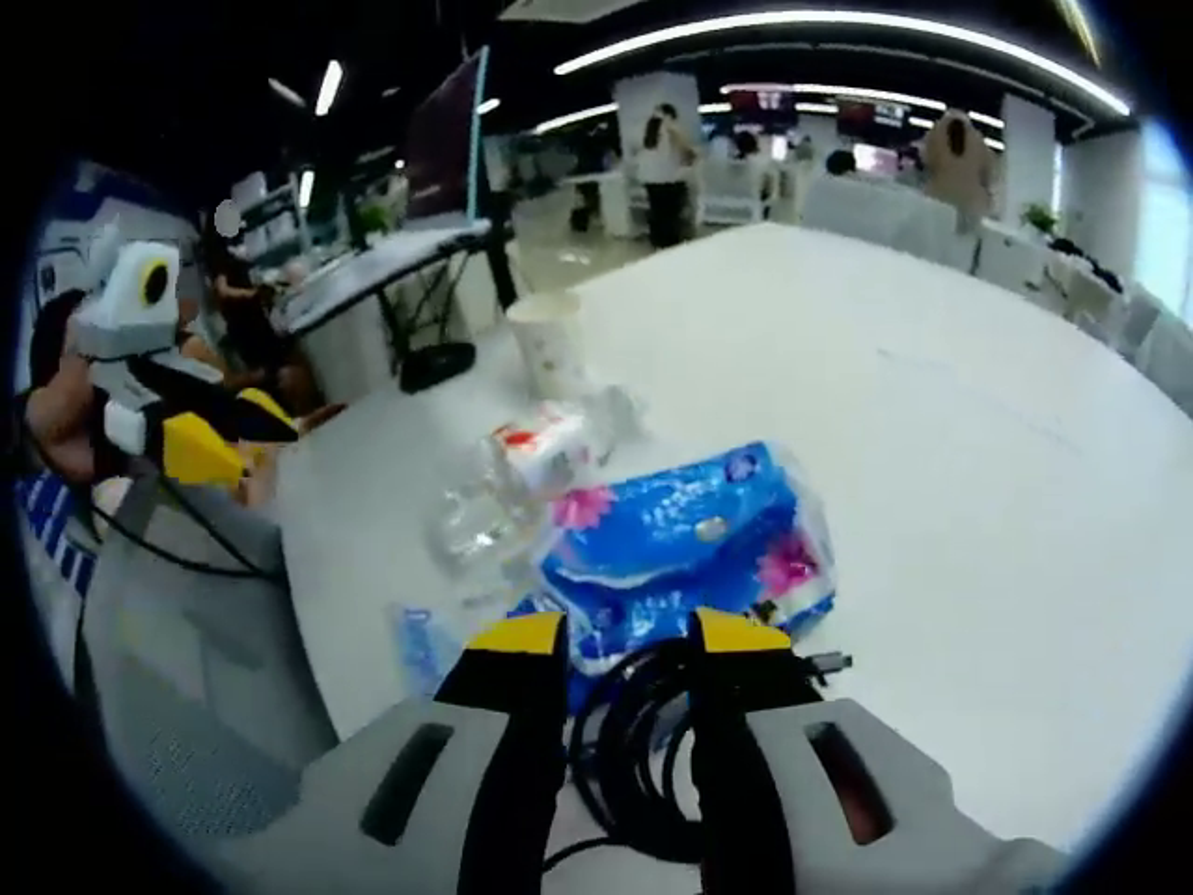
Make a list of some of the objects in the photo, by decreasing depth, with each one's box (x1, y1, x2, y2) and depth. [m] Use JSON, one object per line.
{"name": "white office chair", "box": [697, 160, 770, 226], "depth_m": 2.456}
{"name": "computer monitor", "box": [854, 144, 898, 177], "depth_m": 2.047}
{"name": "computer monitor", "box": [405, 48, 488, 224], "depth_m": 0.400}
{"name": "white paper cup", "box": [507, 291, 591, 399], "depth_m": 0.303}
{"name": "small blue packet", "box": [390, 606, 464, 697], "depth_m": 0.166}

